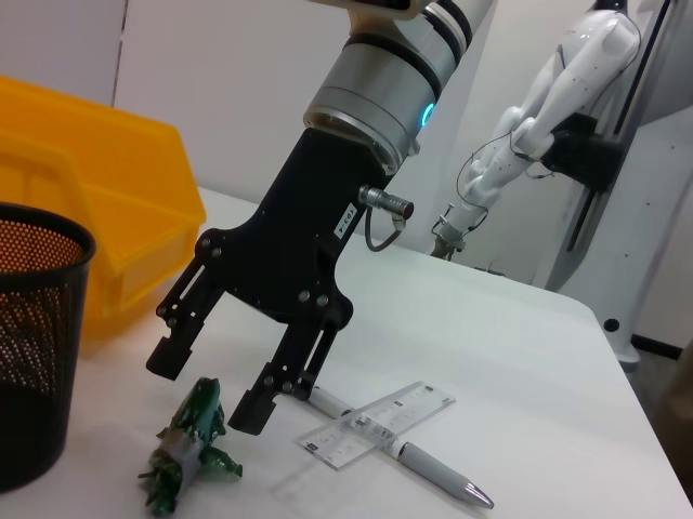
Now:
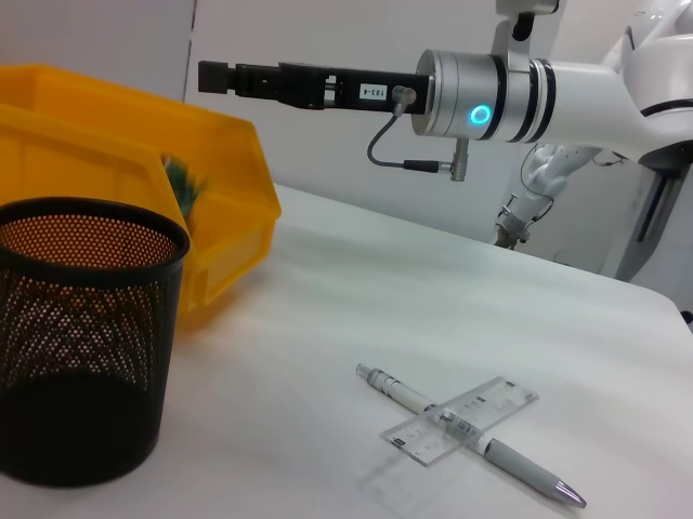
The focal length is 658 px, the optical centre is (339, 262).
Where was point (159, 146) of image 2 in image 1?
[79, 149]
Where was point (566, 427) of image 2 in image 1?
[480, 430]
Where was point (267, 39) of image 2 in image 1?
[199, 44]
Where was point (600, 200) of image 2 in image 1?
[533, 211]
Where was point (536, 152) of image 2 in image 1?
[472, 165]
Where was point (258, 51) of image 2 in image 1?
[190, 56]
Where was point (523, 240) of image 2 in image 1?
[459, 249]
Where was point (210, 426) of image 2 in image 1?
[120, 434]
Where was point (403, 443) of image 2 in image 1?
[315, 448]
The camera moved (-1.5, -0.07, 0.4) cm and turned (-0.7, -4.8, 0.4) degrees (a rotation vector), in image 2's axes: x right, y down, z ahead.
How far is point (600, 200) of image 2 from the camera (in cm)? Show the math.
In image 1: (533, 211)
Lens distortion: small
Without the rotation = (533, 211) rotated by (0.7, 4.8, -0.4) degrees = (594, 200)
Shift in x = 594 - 600 = -6 px, too small to triangulate
Depth ≈ 234.7 cm
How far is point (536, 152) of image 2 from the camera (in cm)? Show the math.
In image 1: (472, 165)
Lens distortion: small
Without the rotation = (472, 165) rotated by (0.7, 4.8, -0.4) degrees = (530, 154)
Shift in x = 530 - 536 = -6 px, too small to triangulate
Depth ≈ 195.6 cm
